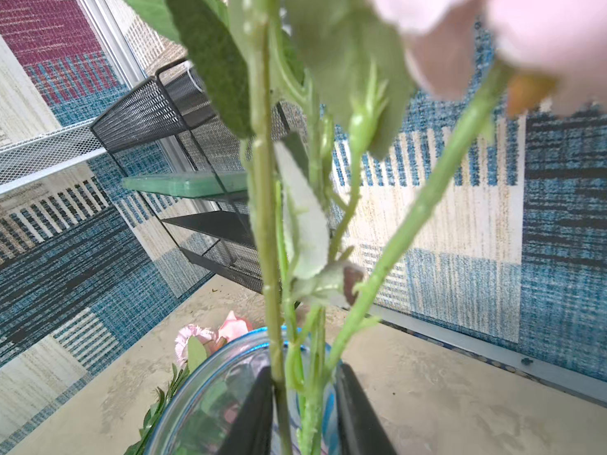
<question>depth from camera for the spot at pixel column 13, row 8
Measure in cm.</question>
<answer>Around 46.1cm.</answer>
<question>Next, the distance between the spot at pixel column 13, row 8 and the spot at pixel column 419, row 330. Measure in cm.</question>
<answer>Around 80.5cm.</answer>
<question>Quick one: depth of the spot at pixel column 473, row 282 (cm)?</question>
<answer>Around 33.4cm.</answer>
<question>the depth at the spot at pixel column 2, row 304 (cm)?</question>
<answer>Around 48.9cm.</answer>
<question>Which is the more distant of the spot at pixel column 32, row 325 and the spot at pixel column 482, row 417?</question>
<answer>The spot at pixel column 32, row 325.</answer>
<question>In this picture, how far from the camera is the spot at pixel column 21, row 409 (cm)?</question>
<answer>Around 52.2cm.</answer>
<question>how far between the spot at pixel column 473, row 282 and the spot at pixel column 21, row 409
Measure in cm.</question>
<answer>Around 79.8cm.</answer>
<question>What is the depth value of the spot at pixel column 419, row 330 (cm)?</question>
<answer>Around 39.5cm.</answer>
